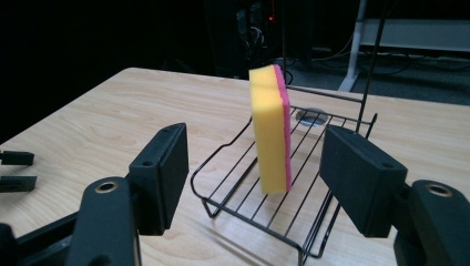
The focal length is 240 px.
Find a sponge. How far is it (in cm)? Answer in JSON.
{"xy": [268, 91], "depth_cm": 19.7}
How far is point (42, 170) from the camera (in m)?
0.405
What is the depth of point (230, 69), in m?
1.705
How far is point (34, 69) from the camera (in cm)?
83.5
